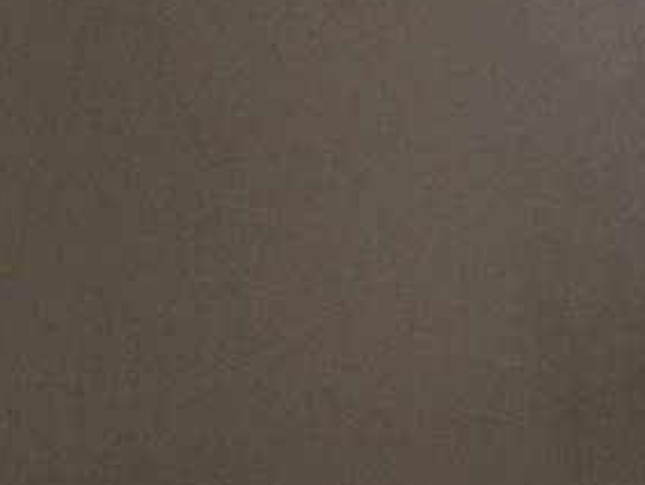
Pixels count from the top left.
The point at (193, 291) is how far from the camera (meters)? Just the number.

0.324

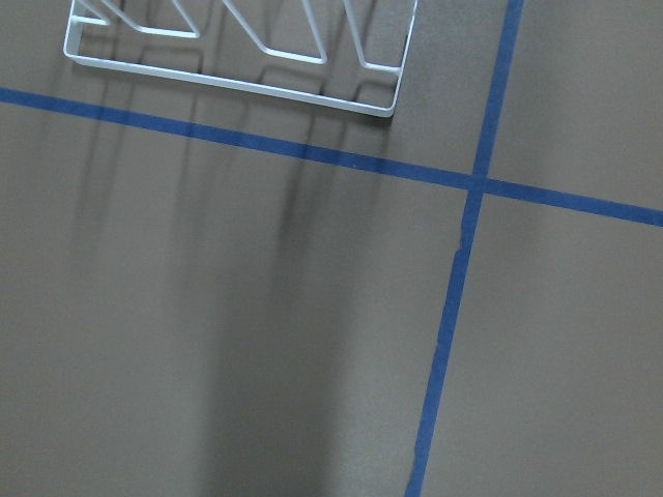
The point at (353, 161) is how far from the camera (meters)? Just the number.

0.320

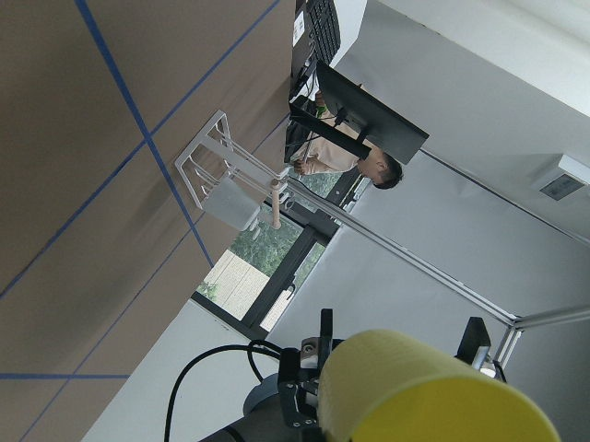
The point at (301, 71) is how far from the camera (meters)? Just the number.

1.233

